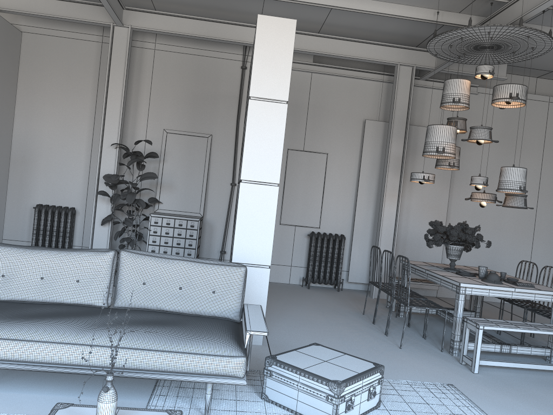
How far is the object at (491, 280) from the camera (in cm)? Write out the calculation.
Edges: (481, 280), (505, 280)
Actual size ≈ 27.9 cm
Apparent size = 505 − 481 = 24 px
Focal length ≈ 480 px
Depth = focal length × actual size / apparent size = 480 × 27.9 / 24 = 558.0 cm
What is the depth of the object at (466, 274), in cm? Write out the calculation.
Edges: (456, 272), (475, 275)
Actual size ≈ 23.1 cm
Apparent size = √((475 − 456)² + (275 − 272)²) = 19 px
Depth = focal length × actual size / apparent size = 480 × 23.1 / 19 = 583.6 cm
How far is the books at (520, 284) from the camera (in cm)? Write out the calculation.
Edges: (502, 281), (534, 285)
Actual size ≈ 36.6 cm
Apparent size = √((534 − 502)² + (285 − 281)²) = 32 px
Depth = focal length × actual size / apparent size = 480 × 36.6 / 32 = 549.0 cm
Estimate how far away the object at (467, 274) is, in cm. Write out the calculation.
Edges: (456, 273), (476, 275)
Actual size ≈ 24.2 cm
Apparent size = √((476 − 456)² + (275 − 273)²) = 20 px
Depth = focal length × actual size / apparent size = 480 × 24.2 / 20 = 580.8 cm
